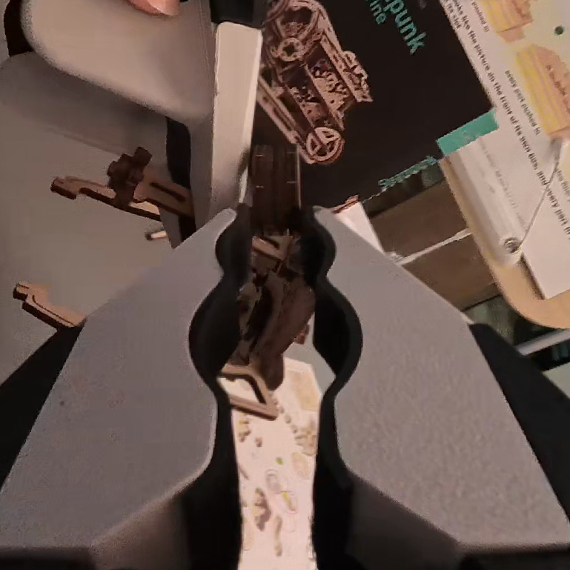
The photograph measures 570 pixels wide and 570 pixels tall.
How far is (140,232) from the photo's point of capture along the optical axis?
0.301m

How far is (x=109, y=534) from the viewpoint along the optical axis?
0.217ft

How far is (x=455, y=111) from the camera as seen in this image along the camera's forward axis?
375mm

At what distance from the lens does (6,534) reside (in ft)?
0.218

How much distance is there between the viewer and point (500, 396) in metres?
0.083
